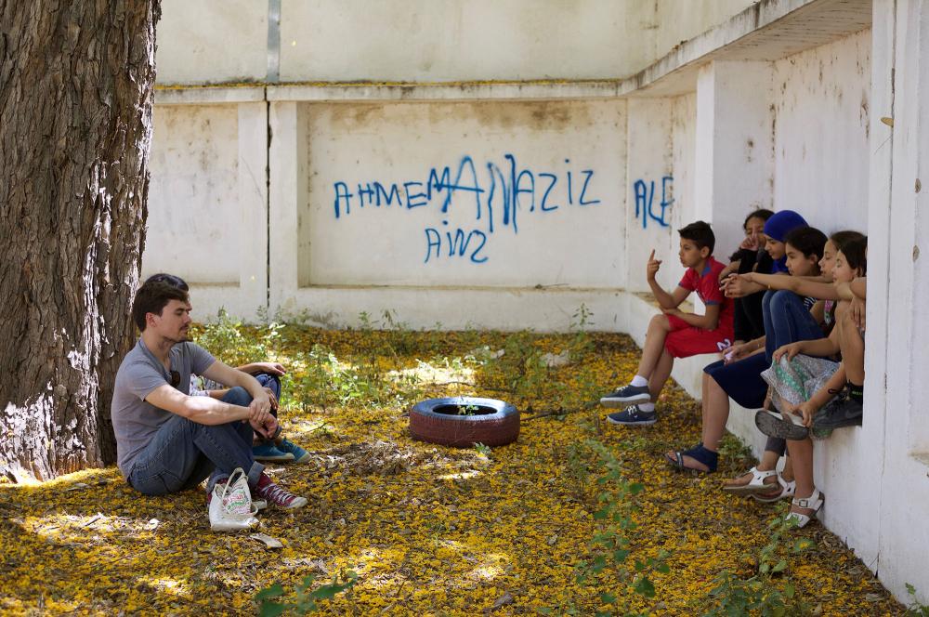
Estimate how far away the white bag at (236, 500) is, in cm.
487.9
